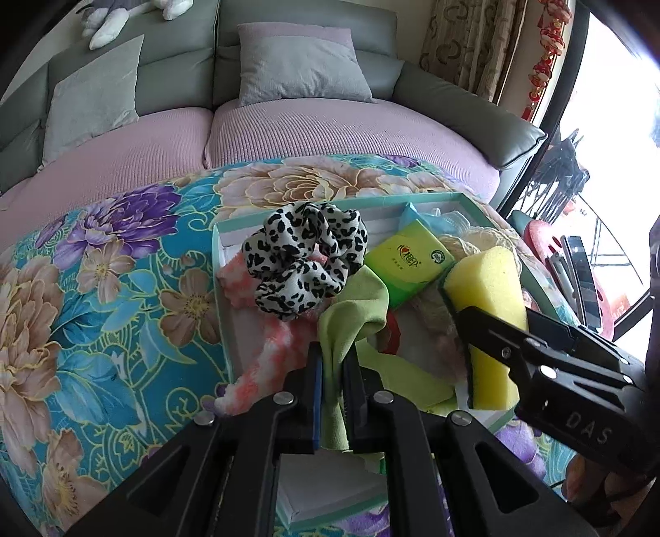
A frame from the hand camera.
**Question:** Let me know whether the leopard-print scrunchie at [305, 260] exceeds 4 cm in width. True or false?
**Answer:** true

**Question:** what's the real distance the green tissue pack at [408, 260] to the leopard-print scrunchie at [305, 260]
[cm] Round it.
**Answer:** 9 cm

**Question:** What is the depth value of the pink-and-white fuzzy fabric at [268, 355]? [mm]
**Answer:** 133 mm

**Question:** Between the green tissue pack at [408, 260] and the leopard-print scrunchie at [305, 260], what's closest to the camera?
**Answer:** the leopard-print scrunchie

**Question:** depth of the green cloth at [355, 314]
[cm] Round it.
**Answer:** 11 cm

